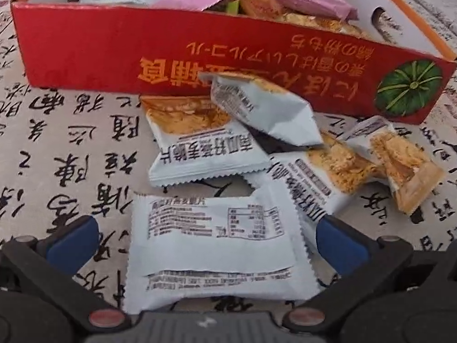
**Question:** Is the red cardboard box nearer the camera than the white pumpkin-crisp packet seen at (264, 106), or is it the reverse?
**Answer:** the white pumpkin-crisp packet

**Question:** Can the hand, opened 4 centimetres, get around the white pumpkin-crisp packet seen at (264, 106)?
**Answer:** yes

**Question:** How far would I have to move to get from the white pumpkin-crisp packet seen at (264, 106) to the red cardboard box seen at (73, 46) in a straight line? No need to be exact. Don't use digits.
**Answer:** twelve centimetres

